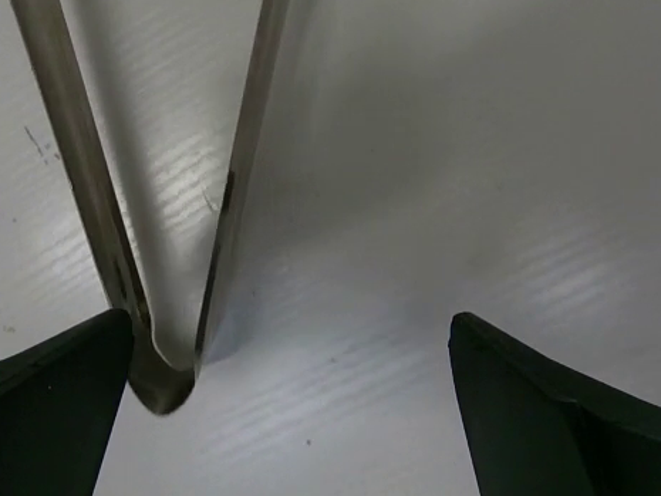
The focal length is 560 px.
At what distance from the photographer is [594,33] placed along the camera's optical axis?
0.143 m

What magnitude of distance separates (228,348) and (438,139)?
0.300 ft

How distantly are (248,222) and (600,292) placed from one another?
0.105m

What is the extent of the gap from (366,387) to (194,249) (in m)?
0.070

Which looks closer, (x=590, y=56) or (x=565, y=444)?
(x=565, y=444)

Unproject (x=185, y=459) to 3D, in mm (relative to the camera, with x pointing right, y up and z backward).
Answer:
(-51, -74, -193)

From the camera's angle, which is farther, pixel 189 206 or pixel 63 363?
pixel 189 206

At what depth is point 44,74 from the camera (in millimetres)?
156

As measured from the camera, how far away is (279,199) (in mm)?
162

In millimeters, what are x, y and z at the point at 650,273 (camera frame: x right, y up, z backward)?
(91, -7, -161)

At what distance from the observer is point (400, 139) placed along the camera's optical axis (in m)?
0.154

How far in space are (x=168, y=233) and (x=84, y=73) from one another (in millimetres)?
51

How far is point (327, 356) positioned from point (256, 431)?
0.038 metres

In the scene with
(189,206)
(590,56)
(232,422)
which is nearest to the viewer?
(590,56)

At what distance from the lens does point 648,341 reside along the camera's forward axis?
0.167 meters

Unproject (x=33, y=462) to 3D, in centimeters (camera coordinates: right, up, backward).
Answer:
(-5.3, -3.8, -9.6)

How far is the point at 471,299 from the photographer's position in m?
0.167

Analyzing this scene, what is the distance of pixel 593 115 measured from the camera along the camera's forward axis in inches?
5.86

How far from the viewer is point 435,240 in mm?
162

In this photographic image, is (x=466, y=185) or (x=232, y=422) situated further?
(x=232, y=422)

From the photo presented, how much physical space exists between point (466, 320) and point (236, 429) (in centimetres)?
9.3

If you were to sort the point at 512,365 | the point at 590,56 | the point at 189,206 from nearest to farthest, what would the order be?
the point at 512,365, the point at 590,56, the point at 189,206

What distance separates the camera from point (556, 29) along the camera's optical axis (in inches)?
5.64
